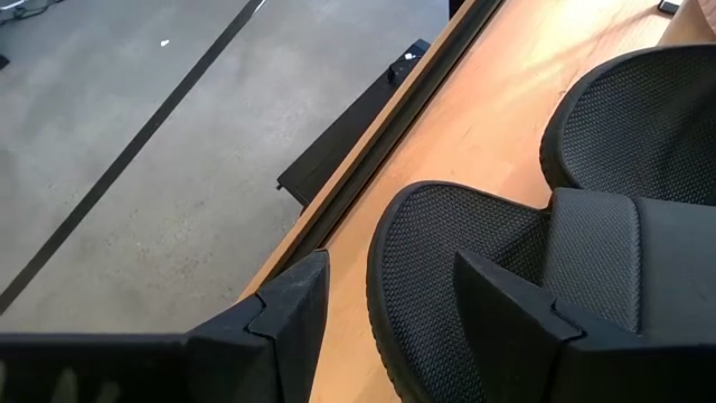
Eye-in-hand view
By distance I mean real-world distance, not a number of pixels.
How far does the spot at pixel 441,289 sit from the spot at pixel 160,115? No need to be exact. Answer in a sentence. Between the spot at pixel 160,115 and the spot at pixel 441,289, the distance is 1.7 m.
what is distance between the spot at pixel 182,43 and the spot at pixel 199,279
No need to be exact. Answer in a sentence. The distance from the spot at pixel 182,43 to the spot at pixel 199,279 is 1.1 m.
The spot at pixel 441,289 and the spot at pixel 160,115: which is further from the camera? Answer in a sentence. Comparing how far the spot at pixel 441,289 and the spot at pixel 160,115 are from the camera, the farther is the spot at pixel 160,115.
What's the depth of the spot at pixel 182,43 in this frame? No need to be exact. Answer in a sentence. Seen from the camera, the spot at pixel 182,43 lies at a depth of 1.7 m.
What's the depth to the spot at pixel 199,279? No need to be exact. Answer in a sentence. The spot at pixel 199,279 is at a depth of 1.3 m.
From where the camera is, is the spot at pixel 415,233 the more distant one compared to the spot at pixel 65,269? No
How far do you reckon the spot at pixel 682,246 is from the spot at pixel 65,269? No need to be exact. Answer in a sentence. The Euclidean distance from the spot at pixel 682,246 to the spot at pixel 65,269 measures 1.8 m.
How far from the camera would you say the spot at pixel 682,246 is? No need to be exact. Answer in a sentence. The range from the camera to the spot at pixel 682,246 is 0.1 m.
